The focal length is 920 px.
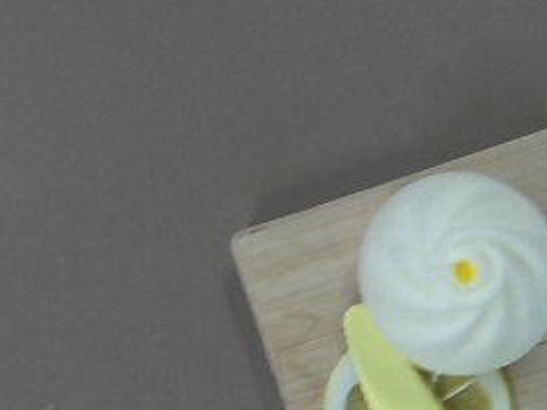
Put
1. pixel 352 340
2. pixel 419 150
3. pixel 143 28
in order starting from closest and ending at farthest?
pixel 352 340
pixel 419 150
pixel 143 28

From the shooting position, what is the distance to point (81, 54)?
1.071 ft

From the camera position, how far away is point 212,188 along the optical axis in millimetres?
315

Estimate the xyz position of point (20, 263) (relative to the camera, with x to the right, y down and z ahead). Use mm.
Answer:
(-87, 20, 328)

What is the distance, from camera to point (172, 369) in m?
0.315

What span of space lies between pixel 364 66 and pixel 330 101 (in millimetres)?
16

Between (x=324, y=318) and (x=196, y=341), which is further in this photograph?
(x=196, y=341)

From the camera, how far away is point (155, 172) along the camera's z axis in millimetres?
319

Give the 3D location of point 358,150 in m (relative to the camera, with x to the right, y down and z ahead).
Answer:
(0.028, -0.018, 0.304)

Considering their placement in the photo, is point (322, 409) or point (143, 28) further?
point (143, 28)

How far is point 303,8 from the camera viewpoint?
310mm

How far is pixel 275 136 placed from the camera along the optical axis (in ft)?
1.019

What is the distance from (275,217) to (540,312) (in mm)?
99

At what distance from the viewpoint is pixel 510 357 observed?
0.252 meters

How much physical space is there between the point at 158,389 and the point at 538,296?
13.7 cm

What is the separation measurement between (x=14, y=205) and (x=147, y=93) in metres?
0.061

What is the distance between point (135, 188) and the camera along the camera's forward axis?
320mm

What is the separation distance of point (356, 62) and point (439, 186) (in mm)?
67

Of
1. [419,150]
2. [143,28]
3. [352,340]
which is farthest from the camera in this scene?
[143,28]

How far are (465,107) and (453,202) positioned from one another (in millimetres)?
57

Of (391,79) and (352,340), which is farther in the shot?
(391,79)

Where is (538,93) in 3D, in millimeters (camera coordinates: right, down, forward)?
(86, -36, 292)

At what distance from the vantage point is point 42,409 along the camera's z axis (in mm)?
324
